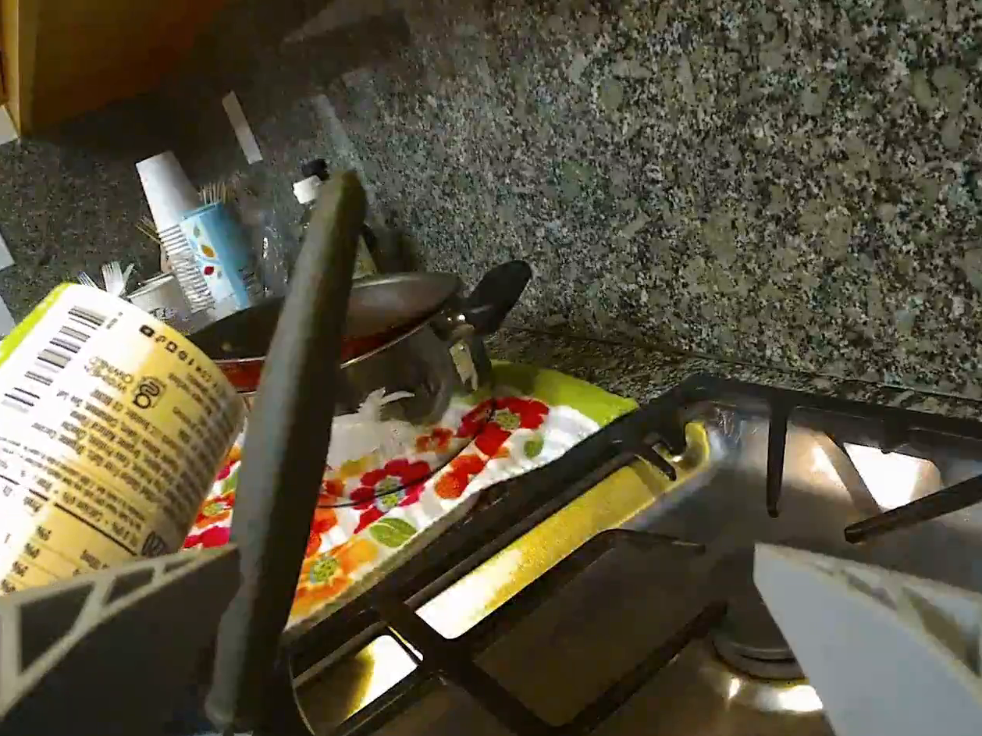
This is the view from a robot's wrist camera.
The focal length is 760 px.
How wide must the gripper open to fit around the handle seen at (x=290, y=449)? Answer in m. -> about 0.018 m
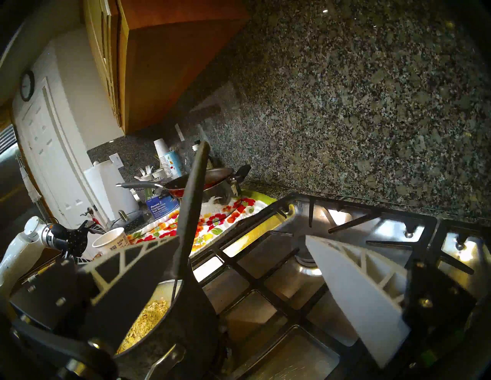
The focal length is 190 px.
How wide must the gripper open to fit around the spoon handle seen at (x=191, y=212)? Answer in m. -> about 0.018 m
